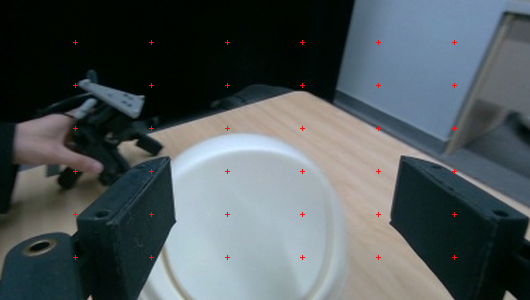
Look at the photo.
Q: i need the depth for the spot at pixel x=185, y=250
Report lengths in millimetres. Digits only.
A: 148
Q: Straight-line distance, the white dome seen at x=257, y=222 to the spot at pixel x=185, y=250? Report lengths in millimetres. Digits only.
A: 38
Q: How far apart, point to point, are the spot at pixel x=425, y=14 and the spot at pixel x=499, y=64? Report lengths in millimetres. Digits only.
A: 381
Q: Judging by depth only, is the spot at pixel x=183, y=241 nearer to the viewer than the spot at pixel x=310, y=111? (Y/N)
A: Y
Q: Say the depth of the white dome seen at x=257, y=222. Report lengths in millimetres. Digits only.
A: 156
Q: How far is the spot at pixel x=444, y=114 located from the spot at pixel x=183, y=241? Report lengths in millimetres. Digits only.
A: 1620
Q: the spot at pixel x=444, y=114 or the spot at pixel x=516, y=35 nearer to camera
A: spot at pixel x=516, y=35
